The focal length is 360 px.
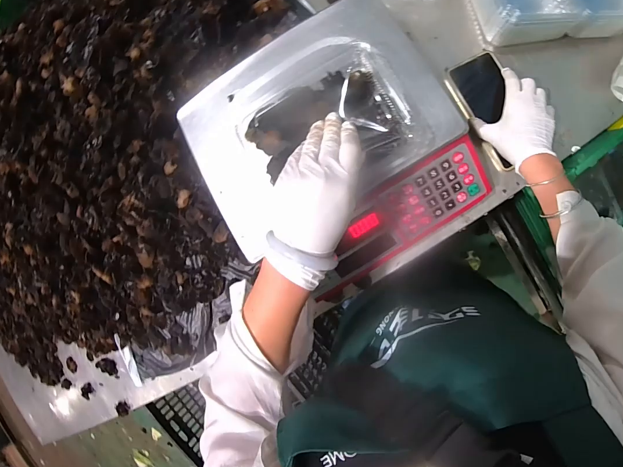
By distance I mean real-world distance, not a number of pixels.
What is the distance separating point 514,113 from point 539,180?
9.2 centimetres

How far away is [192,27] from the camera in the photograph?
0.464 metres

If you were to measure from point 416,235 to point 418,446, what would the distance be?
298 millimetres

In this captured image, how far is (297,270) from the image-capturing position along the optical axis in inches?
12.34

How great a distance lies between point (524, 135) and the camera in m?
0.356

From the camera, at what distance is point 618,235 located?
0.896 feet

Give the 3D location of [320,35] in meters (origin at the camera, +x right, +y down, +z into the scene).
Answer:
(0.000, -0.226, 0.370)

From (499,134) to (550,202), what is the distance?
106 millimetres

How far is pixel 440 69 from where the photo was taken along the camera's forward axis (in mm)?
437

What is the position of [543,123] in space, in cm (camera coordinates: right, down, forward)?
(27.8, -13.2, 35.1)

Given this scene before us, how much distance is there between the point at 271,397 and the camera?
0.330 meters

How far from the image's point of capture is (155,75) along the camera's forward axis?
46.8cm

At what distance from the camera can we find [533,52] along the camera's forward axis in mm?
396

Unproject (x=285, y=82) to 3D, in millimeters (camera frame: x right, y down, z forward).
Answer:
(-36, -168, 382)

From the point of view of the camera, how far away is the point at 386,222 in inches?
16.80
